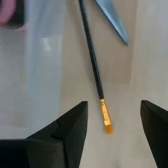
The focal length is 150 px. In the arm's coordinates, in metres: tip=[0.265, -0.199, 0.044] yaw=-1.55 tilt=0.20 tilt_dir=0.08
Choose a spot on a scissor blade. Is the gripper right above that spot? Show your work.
Scissor blade: at (112, 21)
Where the gripper would land: (113, 91)
Gap right in the picture ≈ -0.002 m
Gap up in the picture ≈ 0.072 m
Picture right, in the arm's axes = (cos(yaw), sin(yaw)) = (cos(-1.55), sin(-1.55)) = (0.021, -1.000)
Picture up, in the arm's axes = (-sin(yaw), cos(yaw)) = (1.000, 0.021)
Move = gap right × picture right + gap up × picture up = -0.002 × (0.021, -1.000) + 0.072 × (1.000, 0.021) = (0.072, 0.004) m
Goal = tip + move = (0.265, -0.199) + (0.072, 0.004) = (0.337, -0.195) m
Distance to move = √(0.072² + 0.004²) = 0.072 m
Lined up (within 0.02 m)? 0.072 ≥ 0.02, so no
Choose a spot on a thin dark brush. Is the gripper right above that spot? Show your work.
Thin dark brush: at (93, 55)
Where the gripper would land: (113, 91)
Gap right in the picture ≈ -0.020 m
Gap up in the picture ≈ 0.037 m
Picture right, in the arm's axes = (cos(yaw), sin(yaw)) = (cos(-1.55), sin(-1.55)) = (0.021, -1.000)
Picture up, in the arm's axes = (-sin(yaw), cos(yaw)) = (1.000, 0.021)
Move = gap right × picture right + gap up × picture up = -0.020 × (0.021, -1.000) + 0.037 × (1.000, 0.021) = (0.037, 0.021) m
Goal = tip + move = (0.265, -0.199) + (0.037, 0.021) = (0.302, -0.178) m
Distance to move = √(0.037² + 0.021²) = 0.043 m
Lined up (within 0.02 m)? 0.043 ≥ 0.02, so no
